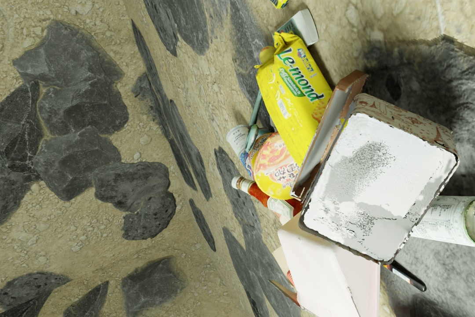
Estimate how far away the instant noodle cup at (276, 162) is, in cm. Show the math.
Opposite edges: (257, 138), (292, 198)
True size across the line of sight ≈ 14.6 cm
Apparent size = √((292 - 257)² + (198 - 138)²) = 69 px
Focal length ≈ 400 px
Distance from the camera = focal length · true size / apparent size = 400 · 14.6 / 69 = 84.6 cm
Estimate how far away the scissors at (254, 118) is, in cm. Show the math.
Opposite edges: (260, 91), (249, 152)
True size across the line of sight ≈ 13.5 cm
Apparent size = √((260 - 249)² + (152 - 91)²) = 62 px
Distance from the camera = focal length · true size / apparent size = 400 · 13.5 / 62 = 87.1 cm
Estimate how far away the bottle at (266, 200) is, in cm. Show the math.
Opposite edges: (231, 182), (299, 212)
True size across the line of sight ≈ 16.9 cm
Apparent size = √((299 - 231)² + (212 - 182)²) = 74 px
Distance from the camera = focal length · true size / apparent size = 400 · 16.9 / 74 = 91.4 cm
